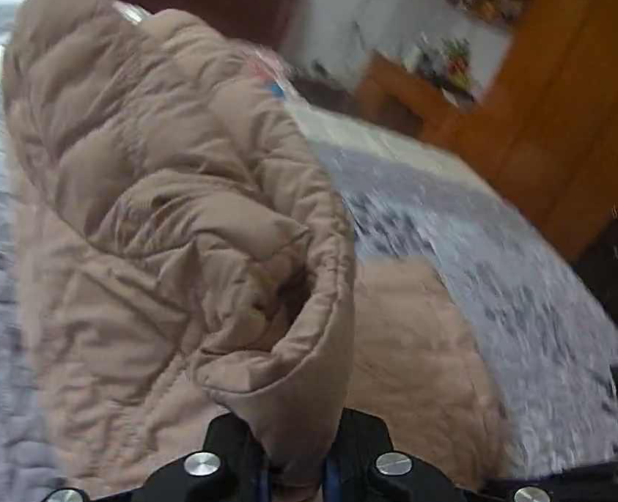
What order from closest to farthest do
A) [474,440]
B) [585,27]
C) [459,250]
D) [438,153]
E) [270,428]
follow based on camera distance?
[270,428] → [474,440] → [459,250] → [438,153] → [585,27]

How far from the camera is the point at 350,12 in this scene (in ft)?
9.303

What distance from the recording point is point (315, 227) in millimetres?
113

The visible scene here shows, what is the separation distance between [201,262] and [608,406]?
0.601 metres

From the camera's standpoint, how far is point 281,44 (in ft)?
8.997

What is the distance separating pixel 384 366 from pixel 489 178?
6.741 feet

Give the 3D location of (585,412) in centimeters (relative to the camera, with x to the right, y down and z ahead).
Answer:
(33.8, 19.3, 44.7)

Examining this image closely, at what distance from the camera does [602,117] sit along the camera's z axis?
5.064 feet

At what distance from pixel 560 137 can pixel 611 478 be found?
1878mm

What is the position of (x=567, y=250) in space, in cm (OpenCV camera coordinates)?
(109.4, -0.8, 168.4)

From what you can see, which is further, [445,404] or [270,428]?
[445,404]

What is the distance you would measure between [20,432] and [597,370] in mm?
675

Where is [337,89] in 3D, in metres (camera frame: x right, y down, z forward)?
(0.198, -1.100, 2.917)

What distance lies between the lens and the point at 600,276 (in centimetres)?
114.4

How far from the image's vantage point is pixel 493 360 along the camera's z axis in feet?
1.474

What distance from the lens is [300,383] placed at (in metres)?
0.082

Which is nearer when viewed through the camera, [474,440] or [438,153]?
[474,440]

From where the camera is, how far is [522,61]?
6.305 ft

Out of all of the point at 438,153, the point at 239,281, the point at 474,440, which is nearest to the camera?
the point at 239,281

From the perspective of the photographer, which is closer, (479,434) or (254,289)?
(254,289)

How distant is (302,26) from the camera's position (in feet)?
9.158

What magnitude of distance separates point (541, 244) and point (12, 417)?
2.991ft

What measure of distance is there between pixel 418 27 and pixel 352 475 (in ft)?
11.535
